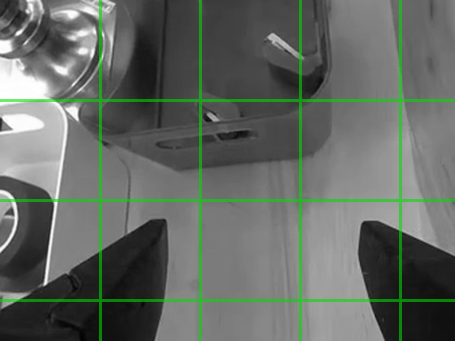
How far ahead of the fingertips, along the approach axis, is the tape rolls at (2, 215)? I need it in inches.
6.0 inches
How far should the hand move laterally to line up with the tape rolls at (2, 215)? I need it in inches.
Left 6.1 inches
